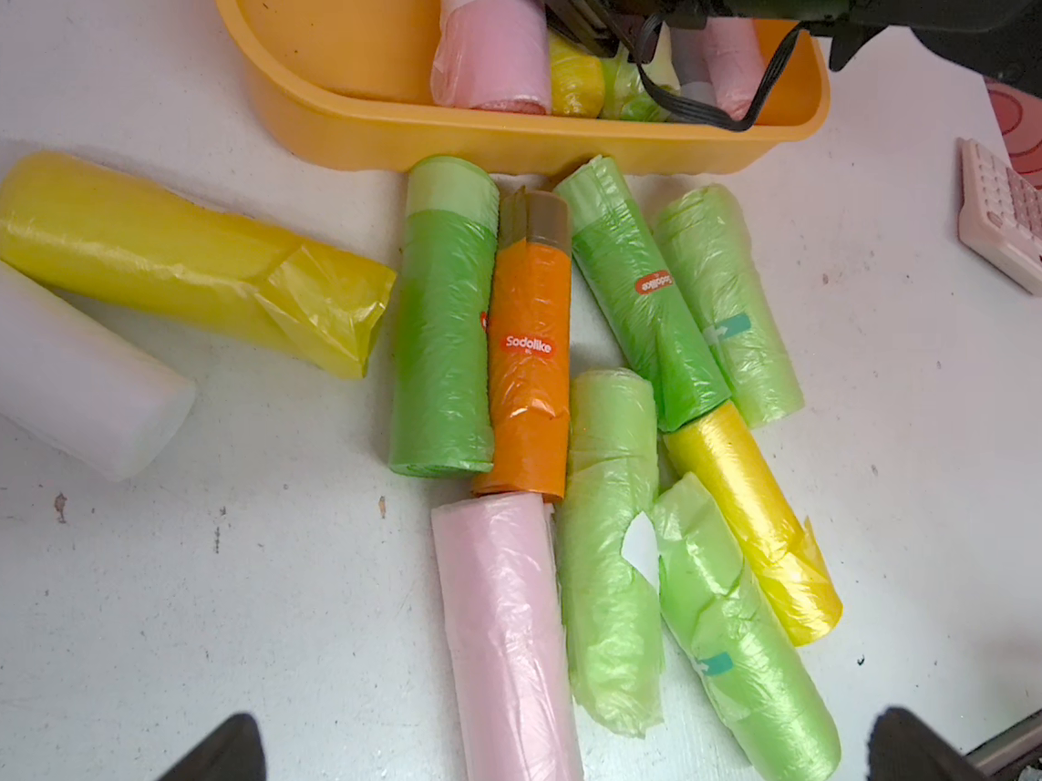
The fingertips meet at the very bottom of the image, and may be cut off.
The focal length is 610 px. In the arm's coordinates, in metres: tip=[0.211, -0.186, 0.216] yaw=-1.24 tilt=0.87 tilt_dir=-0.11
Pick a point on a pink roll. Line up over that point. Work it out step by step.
Pink roll: pixel (493, 533)
Going straight down, the gripper lands at: (353, 656)
Error right in the image ≈ 0.047 m
Error up in the image ≈ 0.047 m
Image right, in the arm's axes = (cos(yaw), sin(yaw)) = (cos(-1.24), sin(-1.24)) = (0.325, -0.946)
Image up, in the arm's axes = (-sin(yaw), cos(yaw)) = (0.946, 0.325)
Move = error right * image right + error up * image up = 0.047 * (0.325, -0.946) + 0.047 * (0.946, 0.325) = (0.060, -0.029) m
Goal = tip + move = (0.211, -0.186) + (0.060, -0.029) = (0.271, -0.215) m
Distance to move = sqrt(0.060^2 + (-0.029)^2) = 0.067 m
Lined up to begin with (within 0.02 m)? 0.067 >= 0.02, so no
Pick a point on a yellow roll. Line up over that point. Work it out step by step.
Yellow roll: pixel (712, 449)
Going straight down, the gripper lands at: (353, 656)
Error right in the image ≈ 0.173 m
Error up in the image ≈ 0.094 m
Image right, in the arm's axes = (cos(yaw), sin(yaw)) = (cos(-1.24), sin(-1.24)) = (0.325, -0.946)
Image up, in the arm's axes = (-sin(yaw), cos(yaw)) = (0.946, 0.325)
Move = error right * image right + error up * image up = 0.173 * (0.325, -0.946) + 0.094 * (0.946, 0.325) = (0.145, -0.133) m
Goal = tip + move = (0.211, -0.186) + (0.145, -0.133) = (0.356, -0.319) m
Distance to move = sqrt(0.145^2 + (-0.133)^2) = 0.197 m
Lined up to begin with (within 0.02 m)? 0.197 >= 0.02, so no
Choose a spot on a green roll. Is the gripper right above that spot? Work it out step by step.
Green roll: pixel (724, 624)
Going straight down, the gripper lands at: (353, 656)
Error right in the image ≈ 0.168 m
Error up in the image ≈ 0.010 m
Image right, in the arm's axes = (cos(yaw), sin(yaw)) = (cos(-1.24), sin(-1.24)) = (0.325, -0.946)
Image up, in the arm's axes = (-sin(yaw), cos(yaw)) = (0.946, 0.325)
Move = error right * image right + error up * image up = 0.168 * (0.325, -0.946) + 0.010 * (0.946, 0.325) = (0.064, -0.156) m
Goal = tip + move = (0.211, -0.186) + (0.064, -0.156) = (0.275, -0.342) m
Distance to move = sqrt(0.064^2 + (-0.156)^2) = 0.169 m
Lined up (within 0.02 m)? 0.169 >= 0.02, so no
